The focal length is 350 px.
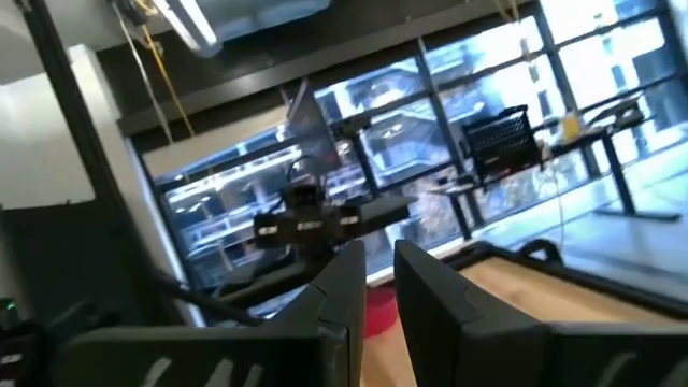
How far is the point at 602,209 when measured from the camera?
3506 mm

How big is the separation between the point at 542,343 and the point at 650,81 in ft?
17.920

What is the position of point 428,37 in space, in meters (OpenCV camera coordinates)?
(0.866, -1.741, 3.865)

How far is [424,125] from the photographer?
3813 mm

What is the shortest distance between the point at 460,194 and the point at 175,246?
2.859 meters

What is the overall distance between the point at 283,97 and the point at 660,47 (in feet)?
14.412

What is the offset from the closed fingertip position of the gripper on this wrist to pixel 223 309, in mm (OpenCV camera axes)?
(-286, 230, 643)

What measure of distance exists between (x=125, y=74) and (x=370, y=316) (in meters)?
4.015

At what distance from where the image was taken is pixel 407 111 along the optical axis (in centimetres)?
381.3

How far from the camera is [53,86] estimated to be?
0.671 meters

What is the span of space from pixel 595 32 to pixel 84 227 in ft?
18.455

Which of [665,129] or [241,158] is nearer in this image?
[241,158]

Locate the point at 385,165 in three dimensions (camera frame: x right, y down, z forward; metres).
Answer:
(0.376, -0.310, 3.754)

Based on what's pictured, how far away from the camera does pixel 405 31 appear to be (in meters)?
3.814

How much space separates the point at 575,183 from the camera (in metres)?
3.785

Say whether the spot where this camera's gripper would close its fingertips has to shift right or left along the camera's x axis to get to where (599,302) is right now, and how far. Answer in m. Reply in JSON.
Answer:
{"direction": "right", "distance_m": 0.341}

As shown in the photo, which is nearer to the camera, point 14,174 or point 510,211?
point 14,174

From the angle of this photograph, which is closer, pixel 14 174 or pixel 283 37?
pixel 14 174

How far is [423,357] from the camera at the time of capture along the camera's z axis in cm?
7.9

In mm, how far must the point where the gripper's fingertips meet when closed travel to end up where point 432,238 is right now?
3725

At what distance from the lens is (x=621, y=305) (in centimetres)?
46.5

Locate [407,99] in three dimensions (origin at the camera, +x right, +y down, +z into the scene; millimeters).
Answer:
(630, -1033, 3820)

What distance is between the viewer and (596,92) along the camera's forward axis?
4003 millimetres

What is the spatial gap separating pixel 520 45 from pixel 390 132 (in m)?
1.832

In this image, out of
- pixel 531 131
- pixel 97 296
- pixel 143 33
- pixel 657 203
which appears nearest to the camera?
pixel 531 131

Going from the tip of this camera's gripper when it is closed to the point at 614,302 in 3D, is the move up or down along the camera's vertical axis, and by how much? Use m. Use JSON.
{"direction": "down", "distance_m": 0.131}

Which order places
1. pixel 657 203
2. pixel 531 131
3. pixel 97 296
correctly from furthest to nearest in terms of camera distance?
1. pixel 657 203
2. pixel 97 296
3. pixel 531 131
